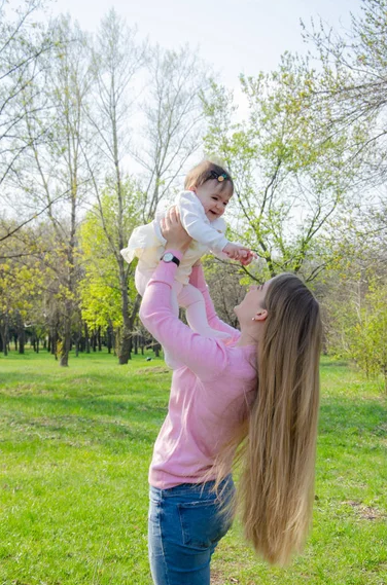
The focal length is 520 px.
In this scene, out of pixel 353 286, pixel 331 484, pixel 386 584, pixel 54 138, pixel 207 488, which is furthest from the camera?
pixel 353 286

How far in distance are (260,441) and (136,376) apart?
18260mm

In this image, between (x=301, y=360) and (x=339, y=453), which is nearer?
(x=301, y=360)

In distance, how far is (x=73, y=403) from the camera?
44.9 feet

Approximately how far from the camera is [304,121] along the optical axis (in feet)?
32.3

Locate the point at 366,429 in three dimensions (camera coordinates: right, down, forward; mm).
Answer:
(3637, 2871, 10939)

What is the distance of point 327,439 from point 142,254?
8503 millimetres

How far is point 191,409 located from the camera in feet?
6.53

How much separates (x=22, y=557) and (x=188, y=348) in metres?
3.61

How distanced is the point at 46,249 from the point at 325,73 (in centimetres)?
964

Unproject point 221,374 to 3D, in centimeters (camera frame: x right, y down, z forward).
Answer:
(10, 30, 193)

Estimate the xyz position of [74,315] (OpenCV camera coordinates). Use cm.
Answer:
(-844, 161, 3722)

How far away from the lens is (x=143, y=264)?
2.70 meters

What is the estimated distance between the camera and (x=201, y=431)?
199cm

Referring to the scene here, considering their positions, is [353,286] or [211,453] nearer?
[211,453]

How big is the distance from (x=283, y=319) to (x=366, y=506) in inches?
212

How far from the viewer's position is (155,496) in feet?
6.57

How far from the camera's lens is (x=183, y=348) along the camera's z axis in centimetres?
191

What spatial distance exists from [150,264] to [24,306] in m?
13.8

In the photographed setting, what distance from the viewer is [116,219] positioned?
96.2 ft

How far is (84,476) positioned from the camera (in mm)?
7244

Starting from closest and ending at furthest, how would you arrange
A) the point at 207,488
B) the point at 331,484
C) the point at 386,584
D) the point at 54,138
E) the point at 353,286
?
the point at 207,488
the point at 386,584
the point at 331,484
the point at 54,138
the point at 353,286
